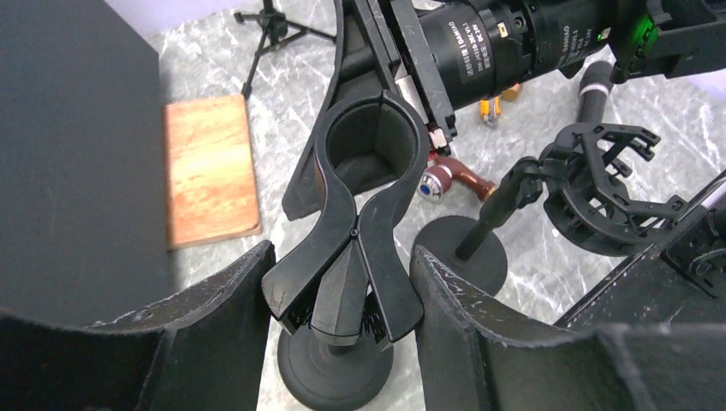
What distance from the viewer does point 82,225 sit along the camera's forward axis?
302 millimetres

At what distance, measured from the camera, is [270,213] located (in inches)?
17.75

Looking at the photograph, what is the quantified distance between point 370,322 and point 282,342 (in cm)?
26.9

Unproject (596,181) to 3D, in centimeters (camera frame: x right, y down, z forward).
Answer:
(15.9, -1.8, 24.8)

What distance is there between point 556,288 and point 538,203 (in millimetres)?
113

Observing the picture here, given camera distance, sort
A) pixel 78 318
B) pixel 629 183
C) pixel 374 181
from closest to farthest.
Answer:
pixel 374 181 < pixel 78 318 < pixel 629 183

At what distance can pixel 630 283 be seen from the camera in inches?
16.82

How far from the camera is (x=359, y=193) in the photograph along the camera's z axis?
19.3 centimetres

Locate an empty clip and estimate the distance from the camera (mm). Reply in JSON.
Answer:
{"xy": [338, 214], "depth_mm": 121}

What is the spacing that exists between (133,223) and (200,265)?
0.085 meters

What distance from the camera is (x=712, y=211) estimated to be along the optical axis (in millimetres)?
462

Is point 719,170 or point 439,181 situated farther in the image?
point 719,170

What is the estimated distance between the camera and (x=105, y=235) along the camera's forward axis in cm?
32.0

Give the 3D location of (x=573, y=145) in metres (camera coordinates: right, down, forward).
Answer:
(0.159, -0.047, 0.276)

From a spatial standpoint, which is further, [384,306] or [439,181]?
[439,181]

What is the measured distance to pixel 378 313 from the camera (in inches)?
4.44

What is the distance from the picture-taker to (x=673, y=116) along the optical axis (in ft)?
1.877

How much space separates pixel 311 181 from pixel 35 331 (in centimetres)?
15.7
